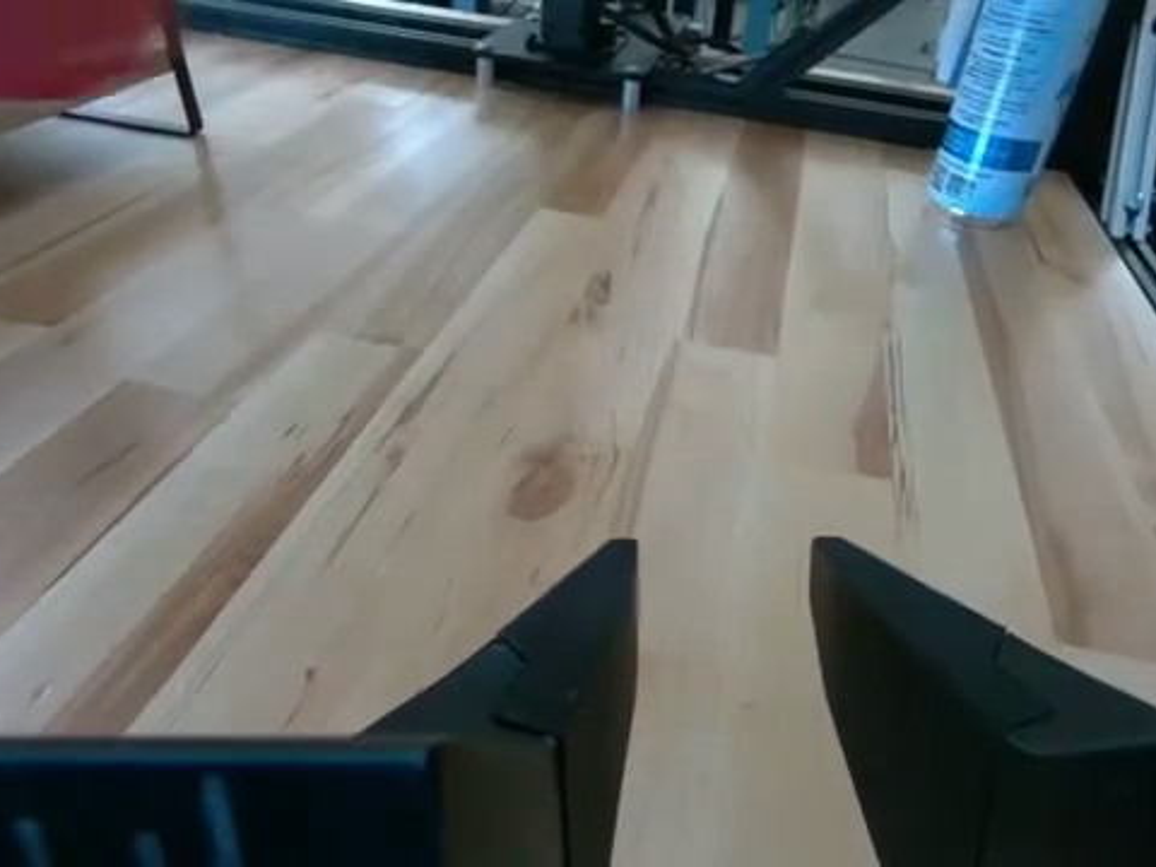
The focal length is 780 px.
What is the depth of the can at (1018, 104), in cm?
41.2
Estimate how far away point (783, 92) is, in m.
0.549
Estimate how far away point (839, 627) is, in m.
0.093
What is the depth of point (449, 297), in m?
0.330
